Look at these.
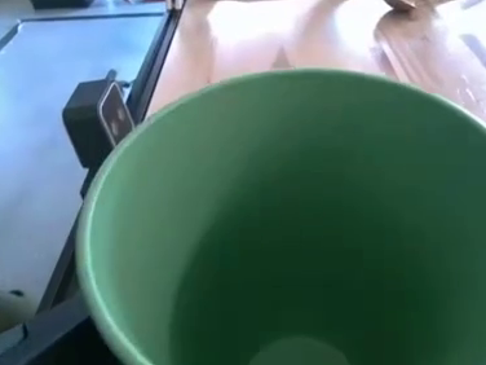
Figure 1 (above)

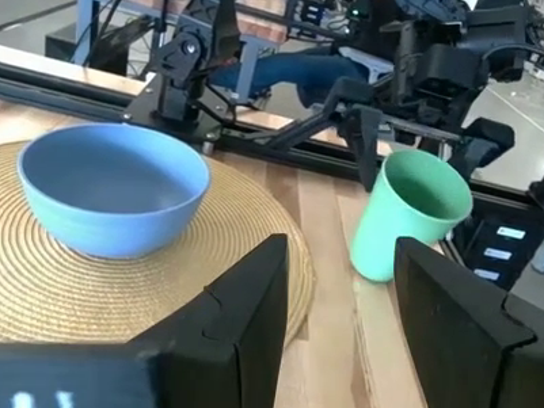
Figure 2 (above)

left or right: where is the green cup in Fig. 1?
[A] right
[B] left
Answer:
[A] right
